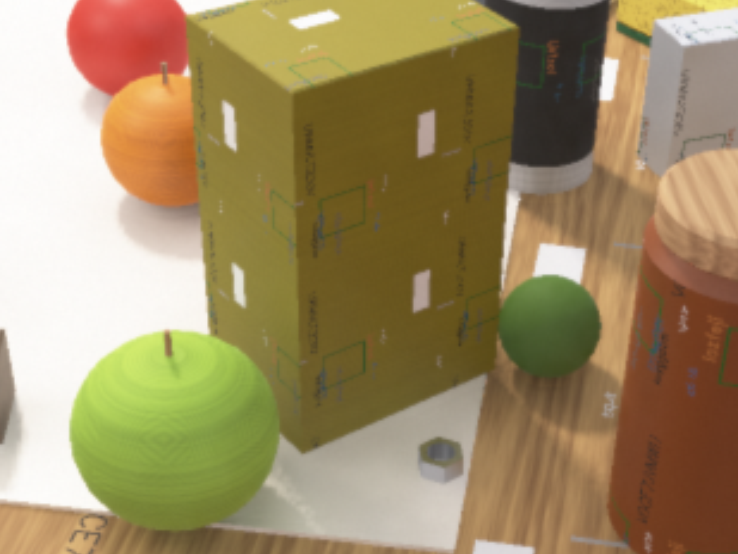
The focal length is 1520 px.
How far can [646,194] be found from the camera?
0.76 m

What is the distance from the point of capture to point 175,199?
2.349 feet

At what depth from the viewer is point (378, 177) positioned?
0.54m

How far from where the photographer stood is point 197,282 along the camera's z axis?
684 millimetres

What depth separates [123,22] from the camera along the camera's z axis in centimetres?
78.5

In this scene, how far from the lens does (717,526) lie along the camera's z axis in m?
0.51

